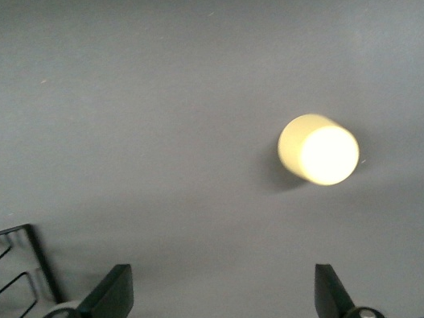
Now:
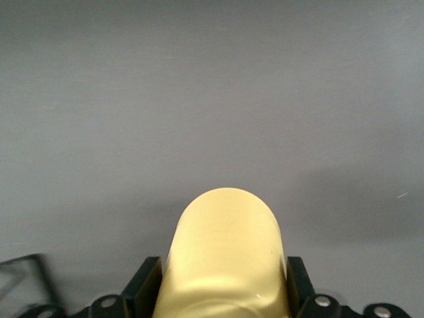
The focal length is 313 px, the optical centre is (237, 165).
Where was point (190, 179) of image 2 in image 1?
[179, 150]
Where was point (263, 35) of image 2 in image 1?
[246, 20]
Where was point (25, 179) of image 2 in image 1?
[18, 151]
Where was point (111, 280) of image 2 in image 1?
[102, 247]
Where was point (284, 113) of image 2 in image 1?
[264, 89]
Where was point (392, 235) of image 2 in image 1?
[356, 197]
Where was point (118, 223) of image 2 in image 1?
[111, 192]
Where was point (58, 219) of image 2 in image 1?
[51, 189]
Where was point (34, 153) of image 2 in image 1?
[28, 125]
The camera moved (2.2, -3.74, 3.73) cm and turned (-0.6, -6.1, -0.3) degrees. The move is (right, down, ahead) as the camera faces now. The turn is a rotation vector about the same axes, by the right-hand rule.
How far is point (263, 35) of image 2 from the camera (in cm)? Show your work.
In image 1: (246, 20)
Lens distortion: small
Corrected for the turn = (246, 20) rotated by (0.6, 6.1, 0.3) degrees = (280, 15)
Disparity in y = 15 - 35 = -20 px
Pixels from centre = 15 - 165 = -150 px
Depth = (focal length × move down - pixels from centre × move ahead) / disparity = (313 × (-3.74) - (-150) × 3.73) / (-20) = (-1170.62 - (-559.5)) / (-20) = -611.12 / (-20) = 30.6 cm
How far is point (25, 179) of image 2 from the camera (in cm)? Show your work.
In image 1: (18, 151)
Lens distortion: small
Corrected for the turn = (18, 151) rotated by (0.6, 6.1, 0.3) degrees = (64, 148)
Disparity in x = 64 - 25 = 39 px
Pixels from centre = 64 - 237 = -173 px
Depth = (focal length × move right - pixels from centre × move ahead) / disparity = (313 × 2.2 - (-173) × 3.73) / 39 = (688.6 - (-645.29)) / 39 = 1333.89 / 39 = 34.2 cm
